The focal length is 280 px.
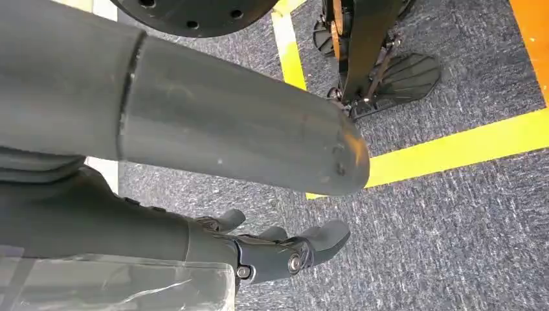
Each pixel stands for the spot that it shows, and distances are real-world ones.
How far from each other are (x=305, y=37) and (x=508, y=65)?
19.46 inches

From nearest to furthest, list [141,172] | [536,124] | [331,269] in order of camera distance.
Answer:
[536,124] → [331,269] → [141,172]

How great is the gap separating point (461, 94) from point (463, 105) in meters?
0.023

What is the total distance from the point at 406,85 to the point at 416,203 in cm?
25.7

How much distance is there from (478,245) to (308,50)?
0.628 metres

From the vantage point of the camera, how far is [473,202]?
535 millimetres

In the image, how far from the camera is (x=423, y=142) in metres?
0.596

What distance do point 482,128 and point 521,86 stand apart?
9.3cm

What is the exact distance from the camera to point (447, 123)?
1.871 ft

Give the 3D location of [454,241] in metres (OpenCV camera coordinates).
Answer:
(0.354, 0.166, 0.549)

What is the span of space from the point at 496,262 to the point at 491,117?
0.885 feet

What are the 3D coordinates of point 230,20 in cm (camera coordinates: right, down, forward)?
(-3.3, -10.3, 21.0)

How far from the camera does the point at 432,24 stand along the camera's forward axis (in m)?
0.599

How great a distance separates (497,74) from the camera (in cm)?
52.6

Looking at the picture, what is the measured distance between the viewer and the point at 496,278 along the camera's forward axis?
0.507 meters

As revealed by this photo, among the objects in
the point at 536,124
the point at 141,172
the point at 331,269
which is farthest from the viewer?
the point at 141,172

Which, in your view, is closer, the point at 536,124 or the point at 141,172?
the point at 536,124

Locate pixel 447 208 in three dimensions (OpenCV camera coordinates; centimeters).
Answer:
(34.8, 10.3, 56.0)

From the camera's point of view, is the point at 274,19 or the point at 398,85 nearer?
the point at 398,85

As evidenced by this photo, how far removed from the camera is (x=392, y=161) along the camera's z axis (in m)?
0.631

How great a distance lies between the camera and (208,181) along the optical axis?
3.382 ft

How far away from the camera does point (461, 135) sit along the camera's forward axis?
55.4 cm

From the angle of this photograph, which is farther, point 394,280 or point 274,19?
point 274,19
